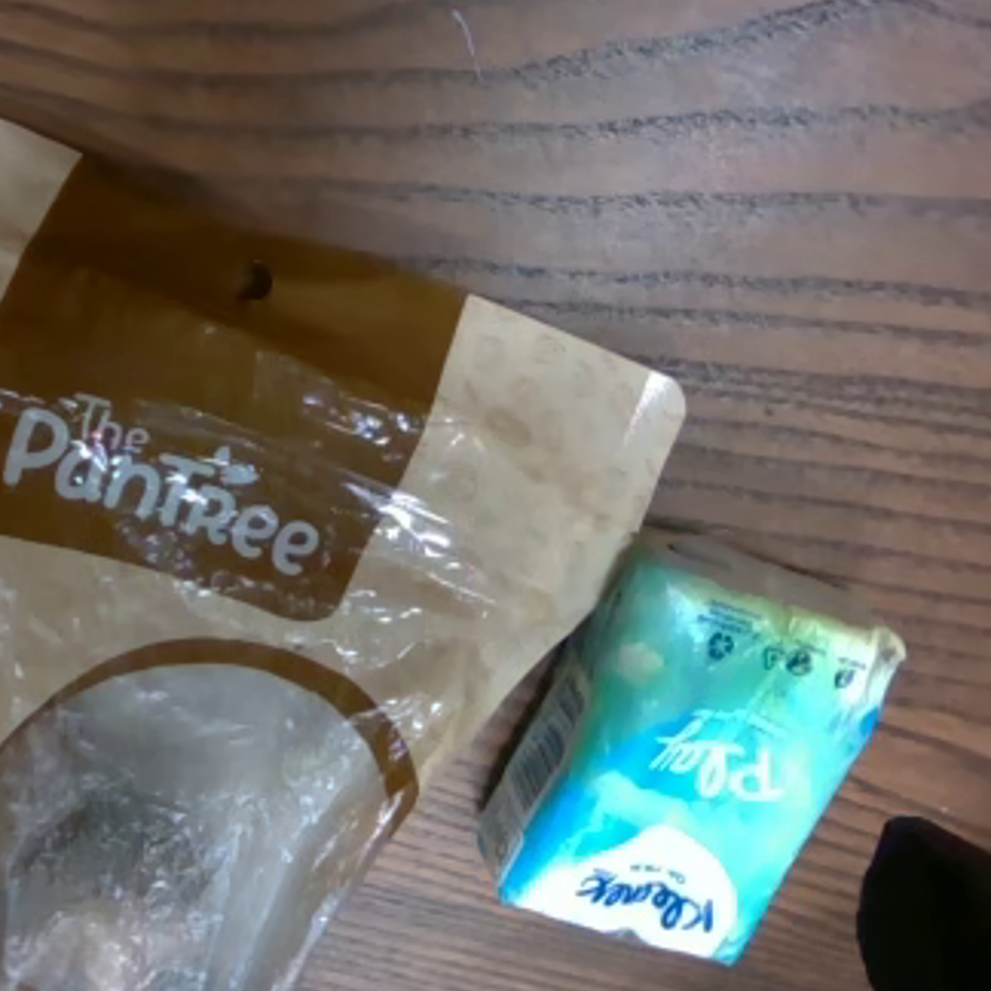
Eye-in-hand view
Which way should the gripper drift, left or right, to bump into the teal tissue pack?
Answer:
Right.
Going by the picture, should the teal tissue pack be shifted left or right to make it more off-centre?
Answer:
Right.
